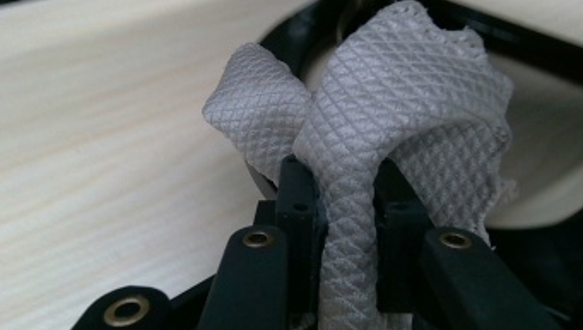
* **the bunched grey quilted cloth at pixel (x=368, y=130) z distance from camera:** 90mm
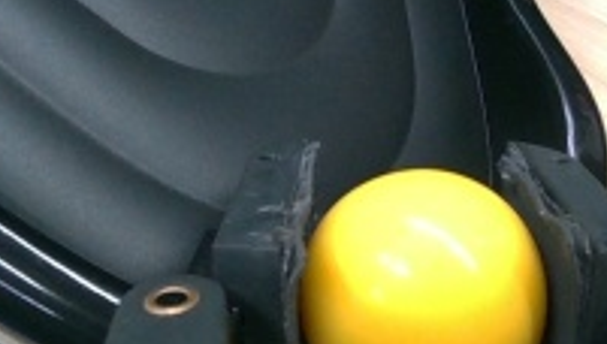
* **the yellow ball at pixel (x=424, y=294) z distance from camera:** 78mm
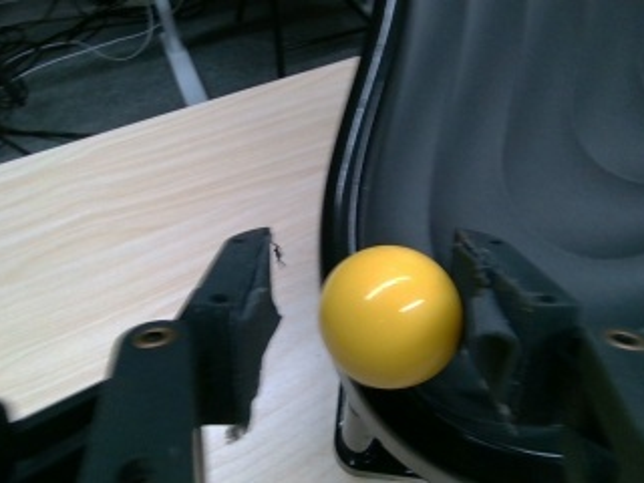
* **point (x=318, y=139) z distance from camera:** 336mm
